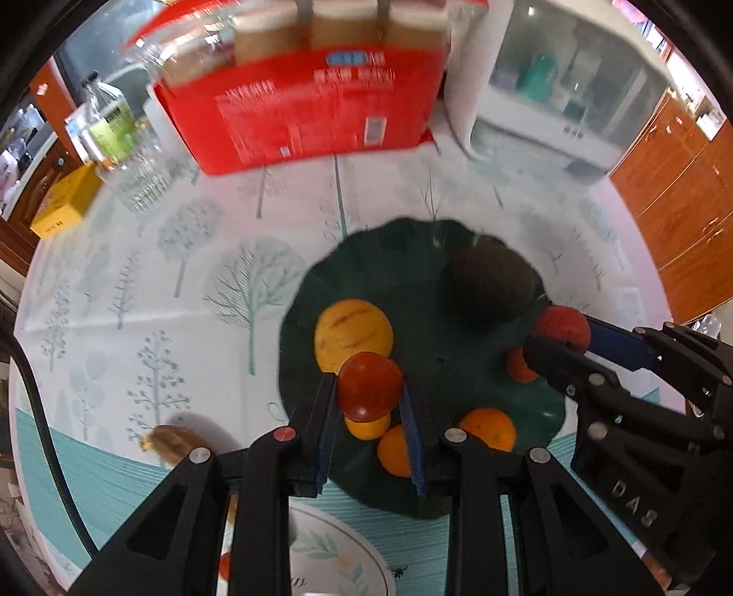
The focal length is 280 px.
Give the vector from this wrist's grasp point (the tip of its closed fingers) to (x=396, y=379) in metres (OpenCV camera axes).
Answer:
(0.013, -0.006, -0.017)

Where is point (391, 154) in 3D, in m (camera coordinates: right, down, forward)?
(0.033, -0.189, 0.304)

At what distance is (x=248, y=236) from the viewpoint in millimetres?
255

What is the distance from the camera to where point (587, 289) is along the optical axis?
0.835 feet

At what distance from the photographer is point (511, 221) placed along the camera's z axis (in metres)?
0.278

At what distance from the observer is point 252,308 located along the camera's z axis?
0.230 meters

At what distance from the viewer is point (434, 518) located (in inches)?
6.04

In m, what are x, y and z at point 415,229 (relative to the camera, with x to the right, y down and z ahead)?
(0.044, -0.070, 0.237)

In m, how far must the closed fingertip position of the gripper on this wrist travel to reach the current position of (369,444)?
0.085

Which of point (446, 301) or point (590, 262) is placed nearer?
point (446, 301)

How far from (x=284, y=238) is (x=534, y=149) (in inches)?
12.98

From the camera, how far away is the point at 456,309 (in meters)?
0.229

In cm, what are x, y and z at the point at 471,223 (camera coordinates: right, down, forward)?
(11.2, -9.2, 27.2)

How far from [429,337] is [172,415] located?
0.763ft

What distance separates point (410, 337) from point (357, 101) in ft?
0.754

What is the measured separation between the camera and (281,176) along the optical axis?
0.284 m

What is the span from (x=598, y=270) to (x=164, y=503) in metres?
0.425

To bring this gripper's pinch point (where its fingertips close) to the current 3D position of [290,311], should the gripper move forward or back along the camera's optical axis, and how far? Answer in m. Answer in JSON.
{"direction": "forward", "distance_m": 0.073}

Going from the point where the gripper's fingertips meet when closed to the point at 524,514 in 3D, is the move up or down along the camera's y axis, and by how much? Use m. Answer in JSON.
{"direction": "down", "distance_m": 0.021}

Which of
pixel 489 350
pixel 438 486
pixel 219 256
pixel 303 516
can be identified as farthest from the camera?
pixel 219 256

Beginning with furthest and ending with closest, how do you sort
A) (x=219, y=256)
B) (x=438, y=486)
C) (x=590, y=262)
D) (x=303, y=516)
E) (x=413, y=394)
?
1. (x=590, y=262)
2. (x=219, y=256)
3. (x=303, y=516)
4. (x=413, y=394)
5. (x=438, y=486)

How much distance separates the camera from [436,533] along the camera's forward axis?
0.563 ft

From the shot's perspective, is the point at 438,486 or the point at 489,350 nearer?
the point at 438,486

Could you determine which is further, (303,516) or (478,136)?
(478,136)

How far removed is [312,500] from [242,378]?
113 millimetres

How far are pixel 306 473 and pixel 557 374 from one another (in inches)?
4.11

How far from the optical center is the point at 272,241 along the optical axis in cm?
25.3
